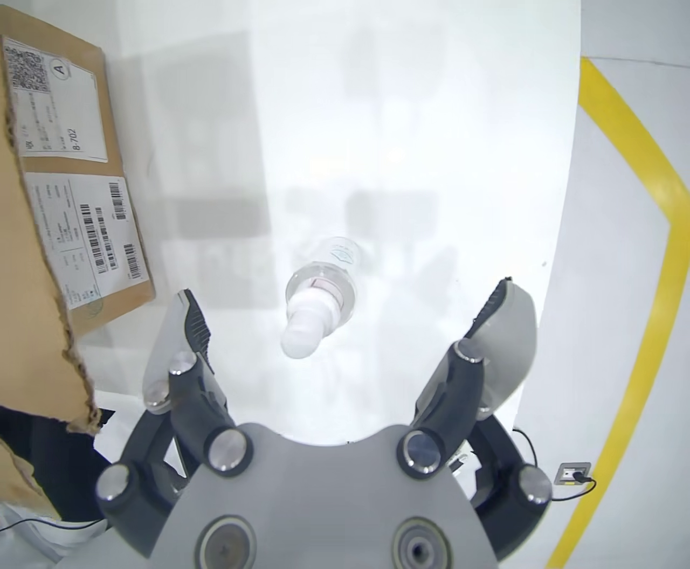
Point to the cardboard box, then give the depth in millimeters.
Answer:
[76, 178], 187 millimeters

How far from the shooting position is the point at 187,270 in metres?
0.254

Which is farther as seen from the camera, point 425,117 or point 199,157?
point 199,157

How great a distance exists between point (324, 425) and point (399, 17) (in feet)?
1.238

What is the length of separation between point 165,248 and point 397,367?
0.840 ft

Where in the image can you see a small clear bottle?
(324, 291)

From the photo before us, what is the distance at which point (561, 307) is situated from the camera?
2.432 feet

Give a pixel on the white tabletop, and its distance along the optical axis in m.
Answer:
(421,134), 0.188 m

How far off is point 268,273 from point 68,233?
154 millimetres

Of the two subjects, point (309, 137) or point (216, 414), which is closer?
point (216, 414)

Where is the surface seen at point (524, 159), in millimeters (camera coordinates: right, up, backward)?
(140, 83, -182)

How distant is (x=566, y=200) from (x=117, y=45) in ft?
3.098

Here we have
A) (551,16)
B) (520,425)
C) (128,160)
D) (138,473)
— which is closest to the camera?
(138,473)

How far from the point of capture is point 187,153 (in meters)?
0.219

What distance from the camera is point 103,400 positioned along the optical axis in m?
0.331

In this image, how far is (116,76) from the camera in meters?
0.208

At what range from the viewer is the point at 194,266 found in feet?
0.823

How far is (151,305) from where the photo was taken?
27.3 centimetres

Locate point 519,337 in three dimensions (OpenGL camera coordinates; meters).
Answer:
(0.059, -0.021, -0.080)

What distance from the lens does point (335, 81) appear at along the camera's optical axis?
187mm
